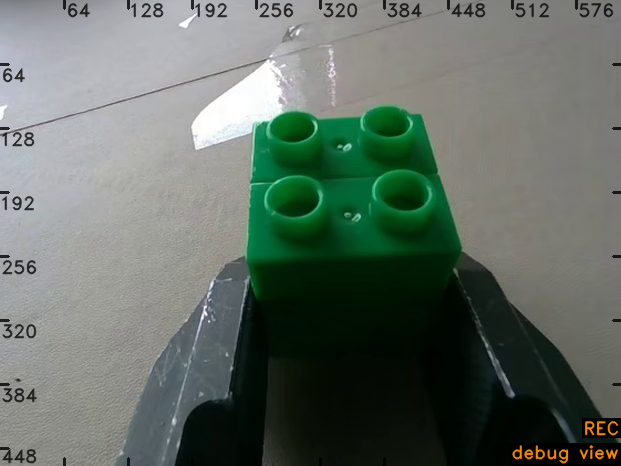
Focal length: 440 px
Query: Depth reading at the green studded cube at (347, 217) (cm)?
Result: The green studded cube at (347, 217) sits about 7.3 cm away.
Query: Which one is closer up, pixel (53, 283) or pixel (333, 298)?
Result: That would be pixel (333, 298).
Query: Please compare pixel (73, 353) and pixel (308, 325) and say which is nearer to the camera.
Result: Pixel (308, 325) is nearer the lens.
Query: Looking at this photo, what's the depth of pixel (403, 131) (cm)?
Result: The camera is 8.4 cm from pixel (403, 131).
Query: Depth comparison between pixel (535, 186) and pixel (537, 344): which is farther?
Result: It would be pixel (535, 186).
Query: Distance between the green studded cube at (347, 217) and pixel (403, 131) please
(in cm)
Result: Roughly 2.3 cm.
